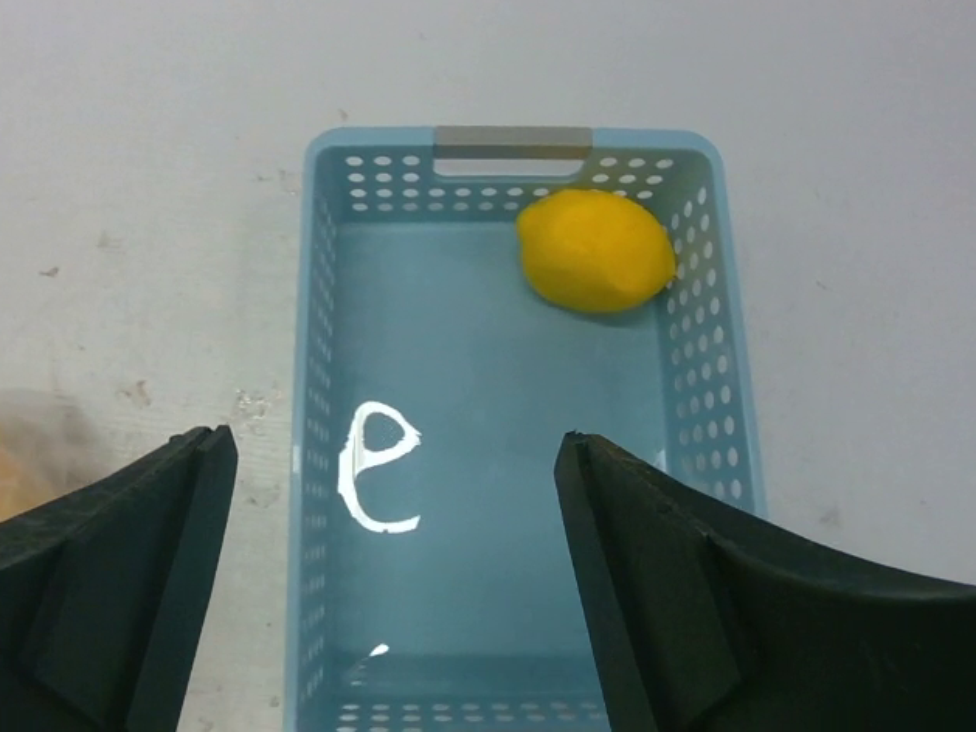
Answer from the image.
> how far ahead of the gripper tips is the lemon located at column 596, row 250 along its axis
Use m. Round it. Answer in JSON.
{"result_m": 0.18}
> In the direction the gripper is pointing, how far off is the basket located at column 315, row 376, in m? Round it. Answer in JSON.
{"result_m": 0.13}
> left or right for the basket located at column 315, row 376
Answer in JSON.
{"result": "left"}
